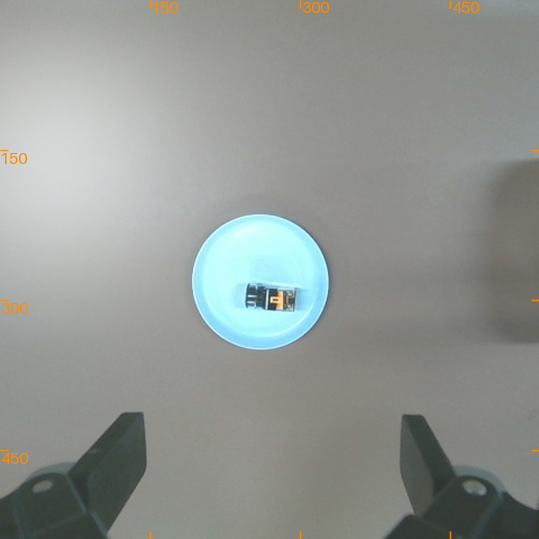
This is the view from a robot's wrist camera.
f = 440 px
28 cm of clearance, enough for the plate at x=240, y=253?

yes

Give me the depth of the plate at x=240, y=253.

60 cm

